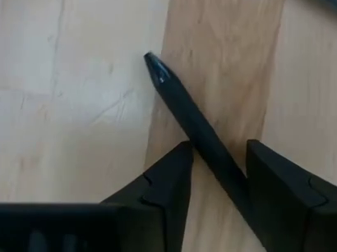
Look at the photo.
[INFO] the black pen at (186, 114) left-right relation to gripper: left
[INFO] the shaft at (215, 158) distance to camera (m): 0.092
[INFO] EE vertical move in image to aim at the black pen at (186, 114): up
